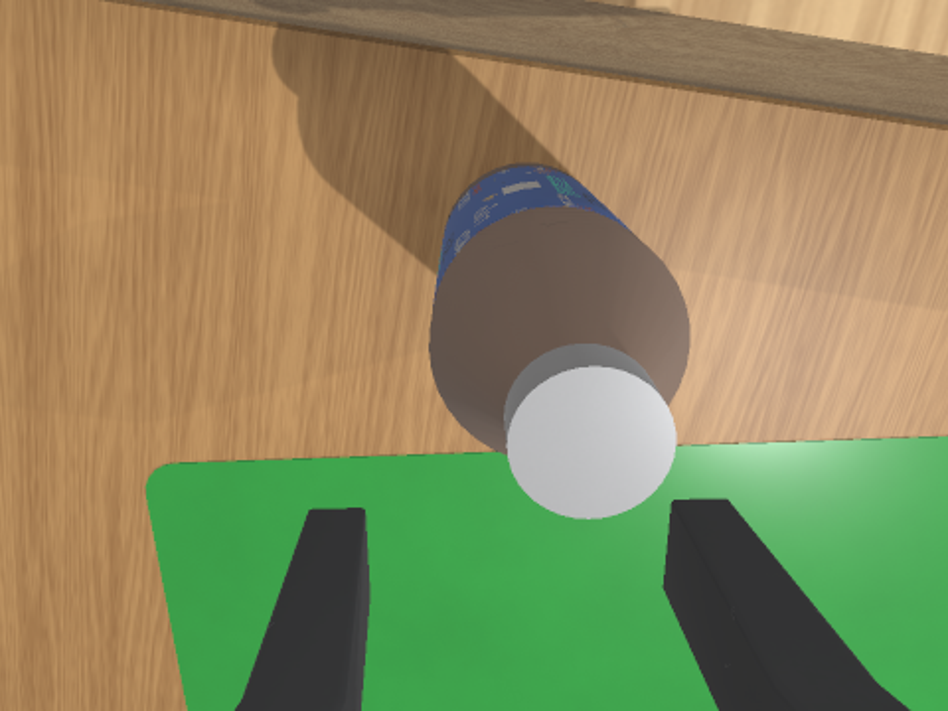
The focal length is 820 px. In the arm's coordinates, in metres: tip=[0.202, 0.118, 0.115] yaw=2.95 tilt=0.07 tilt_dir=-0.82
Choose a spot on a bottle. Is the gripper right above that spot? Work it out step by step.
Bottle: pixel (544, 303)
Spot straight below the gripper: (493, 325)
Error right in the picture ≈ 0.010 m
Error up in the picture ≈ 0.005 m
Picture right, in the arm's axes = (cos(yaw), sin(yaw)) = (cos(2.95), sin(2.95)) = (-0.982, 0.190)
Picture up, in the arm's axes = (-sin(yaw), cos(yaw)) = (-0.190, -0.982)
Move = error right · picture right + error up · picture up = 0.010 · (-0.982, 0.190) + 0.005 · (-0.190, -0.982) = (-0.011, -0.003) m
Target = tip + move = (0.202, 0.118) + (-0.011, -0.003) = (0.191, 0.115) m
Distance to move = √((-0.011)² + (-0.003)²) = 0.011 m
Lined up (within 0.02 m)? 0.011 < 0.02, so yes
